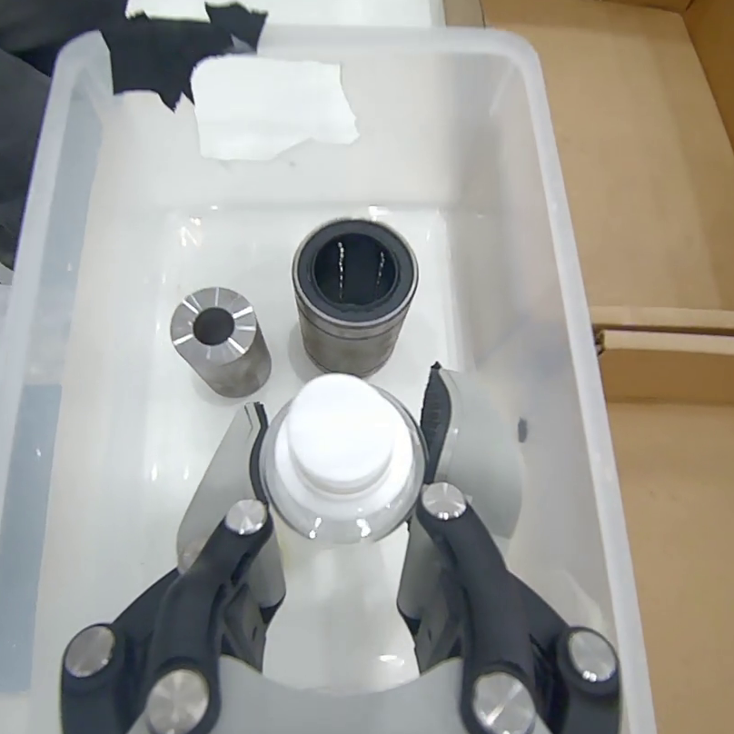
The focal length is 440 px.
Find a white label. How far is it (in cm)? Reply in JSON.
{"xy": [276, 114], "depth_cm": 20.4}
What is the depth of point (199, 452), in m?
0.23
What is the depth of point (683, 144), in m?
0.29
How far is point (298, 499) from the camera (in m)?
0.10
